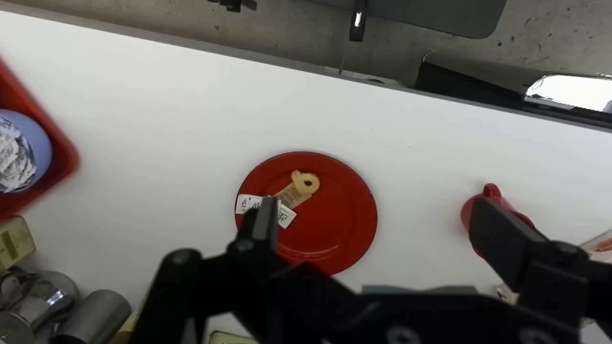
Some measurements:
[INFO] real distance the spot at pixel (135,315) to the spot at pixel (221,185): 41.3 centimeters
[INFO] the spot at pixel (221,185) observed depth: 65.8 centimeters
[INFO] foreground pick, the spot at pixel (135,315) vs the spot at pixel (313,292): the spot at pixel (313,292)
[INFO] lens-to-spot at pixel (509,126) distance: 55.6 centimeters
[INFO] Euclidean distance the spot at pixel (509,126) to the spot at pixel (141,63): 61.0 centimeters
[INFO] the spot at pixel (422,147) → the spot at pixel (183,49) length: 42.6 centimeters
[INFO] the spot at pixel (141,63) distance to camera: 59.0 centimeters
